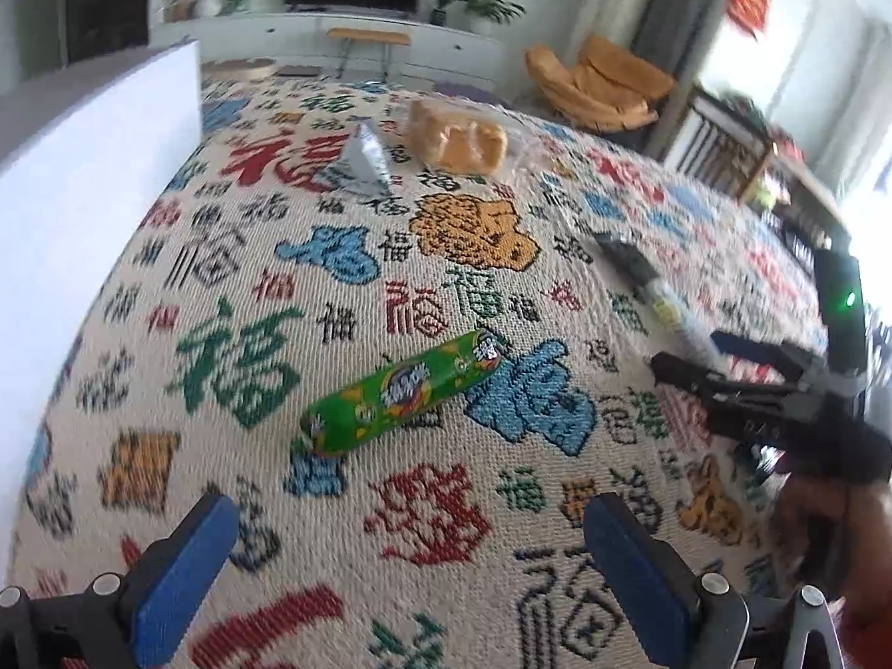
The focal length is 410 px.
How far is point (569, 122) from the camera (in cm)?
163.2
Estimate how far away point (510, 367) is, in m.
0.202
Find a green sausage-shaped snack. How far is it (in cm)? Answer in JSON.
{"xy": [375, 404], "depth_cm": 15.1}
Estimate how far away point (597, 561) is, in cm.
9.5
